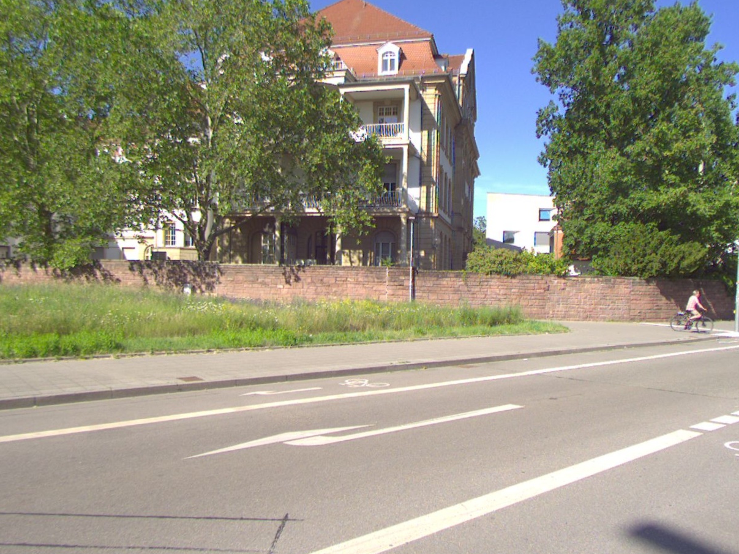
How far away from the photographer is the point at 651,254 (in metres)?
32.1

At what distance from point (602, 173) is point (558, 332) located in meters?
23.5

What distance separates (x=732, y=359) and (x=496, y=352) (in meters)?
5.92

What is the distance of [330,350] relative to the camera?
13621 millimetres

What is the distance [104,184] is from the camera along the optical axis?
90.7 ft

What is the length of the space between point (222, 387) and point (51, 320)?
5145mm

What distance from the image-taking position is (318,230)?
4750 cm

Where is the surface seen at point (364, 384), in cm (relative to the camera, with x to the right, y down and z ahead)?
(-9, 173, 1011)

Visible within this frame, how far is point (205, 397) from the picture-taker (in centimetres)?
851

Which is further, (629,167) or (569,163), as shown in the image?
(569,163)

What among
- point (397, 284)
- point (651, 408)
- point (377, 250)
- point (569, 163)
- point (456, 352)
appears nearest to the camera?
point (651, 408)

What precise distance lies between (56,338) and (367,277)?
20.2 meters

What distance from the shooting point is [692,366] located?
1337 centimetres

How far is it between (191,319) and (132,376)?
519cm

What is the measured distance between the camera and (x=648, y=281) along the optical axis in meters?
32.6

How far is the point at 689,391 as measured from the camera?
32.4 ft

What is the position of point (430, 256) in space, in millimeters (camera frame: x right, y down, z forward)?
(4210, -1362, 42427)

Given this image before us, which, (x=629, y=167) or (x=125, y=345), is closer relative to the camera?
(x=125, y=345)

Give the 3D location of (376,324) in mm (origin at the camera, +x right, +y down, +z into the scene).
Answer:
(217, 1386, 18390)

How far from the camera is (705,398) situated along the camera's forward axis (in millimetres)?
9171

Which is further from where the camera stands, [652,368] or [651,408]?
[652,368]

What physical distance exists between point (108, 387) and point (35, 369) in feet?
6.52

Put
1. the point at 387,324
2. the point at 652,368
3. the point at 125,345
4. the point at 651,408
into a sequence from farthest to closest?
the point at 387,324 → the point at 652,368 → the point at 125,345 → the point at 651,408
